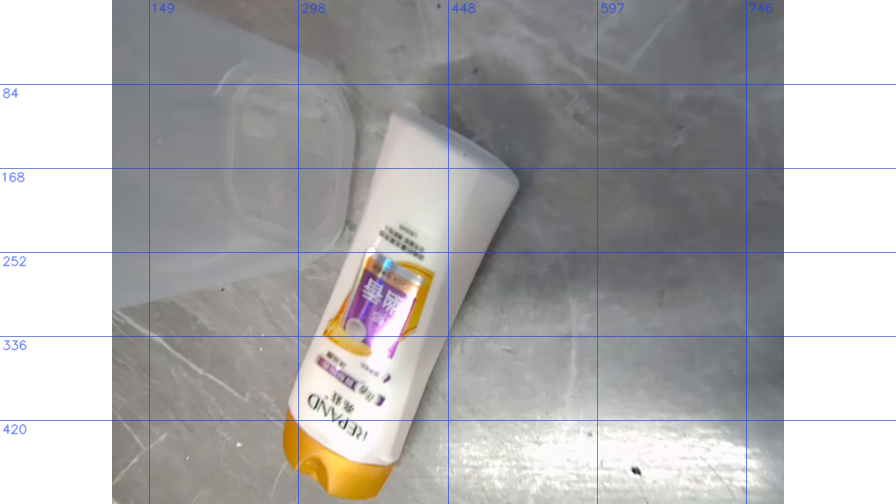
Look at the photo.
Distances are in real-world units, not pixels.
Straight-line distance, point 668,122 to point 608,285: 4.5cm.
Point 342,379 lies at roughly 14.8cm from the camera.
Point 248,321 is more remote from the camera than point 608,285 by 6.8cm.
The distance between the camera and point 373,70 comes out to 16.0cm.
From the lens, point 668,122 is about 12.1cm away.
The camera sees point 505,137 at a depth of 14.2cm.
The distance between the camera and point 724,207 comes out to 11.6cm.
